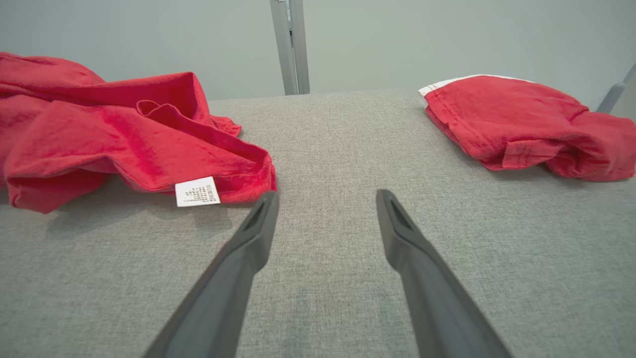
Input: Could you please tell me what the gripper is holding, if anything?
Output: Nothing; its jaws are empty.
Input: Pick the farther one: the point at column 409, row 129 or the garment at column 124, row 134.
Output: point at column 409, row 129
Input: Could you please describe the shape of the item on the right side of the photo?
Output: It is a compact, roughly rectangular bundle with soft, rounded edges.
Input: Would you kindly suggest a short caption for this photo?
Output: Open gripper facing two red cloth items
